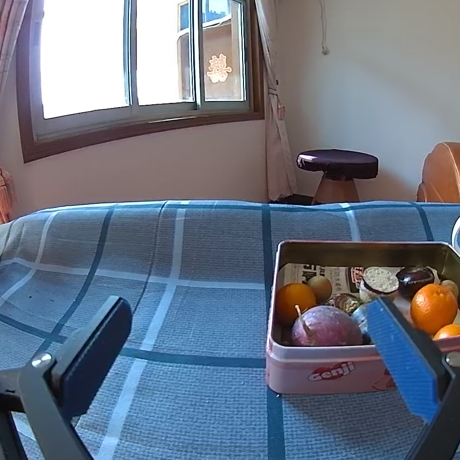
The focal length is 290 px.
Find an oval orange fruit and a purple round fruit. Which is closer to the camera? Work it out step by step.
Oval orange fruit: at (296, 293), depth ≈ 23.3 cm
Purple round fruit: at (324, 325), depth ≈ 17.1 cm
Compare the depths: 17.1 < 23.3
Answer: purple round fruit
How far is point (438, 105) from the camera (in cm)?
179.4
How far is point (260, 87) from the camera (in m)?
2.16
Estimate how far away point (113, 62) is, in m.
1.18
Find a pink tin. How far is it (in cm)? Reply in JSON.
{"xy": [293, 368], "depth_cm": 16.1}
